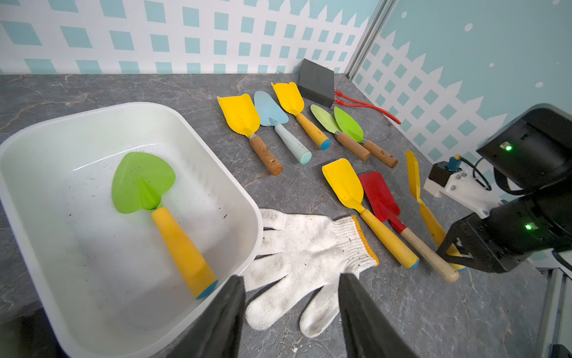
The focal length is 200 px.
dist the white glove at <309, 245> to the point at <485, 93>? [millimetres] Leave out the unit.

558

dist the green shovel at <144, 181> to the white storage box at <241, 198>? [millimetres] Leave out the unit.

120

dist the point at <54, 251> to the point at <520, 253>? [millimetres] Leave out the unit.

501

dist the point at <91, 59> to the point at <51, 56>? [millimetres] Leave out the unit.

49

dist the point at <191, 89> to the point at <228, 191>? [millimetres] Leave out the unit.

269

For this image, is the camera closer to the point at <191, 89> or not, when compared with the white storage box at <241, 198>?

no

